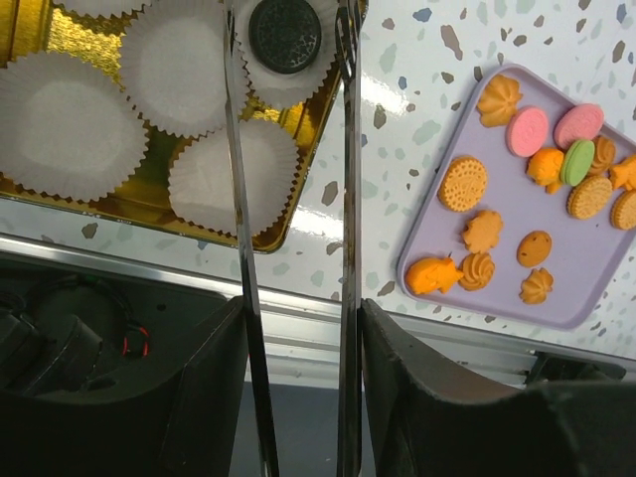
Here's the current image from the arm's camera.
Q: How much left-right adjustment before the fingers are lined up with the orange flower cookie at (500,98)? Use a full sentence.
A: The horizontal offset in the image from the tool tip to the orange flower cookie at (500,98) is 156 millimeters right.
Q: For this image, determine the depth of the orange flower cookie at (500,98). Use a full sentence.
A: Relative to the camera, the orange flower cookie at (500,98) sits at a depth of 318 millimeters.
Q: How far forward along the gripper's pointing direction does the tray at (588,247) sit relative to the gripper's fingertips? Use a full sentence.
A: The gripper's remaining advance to be level with the tray at (588,247) is 210 millimeters.
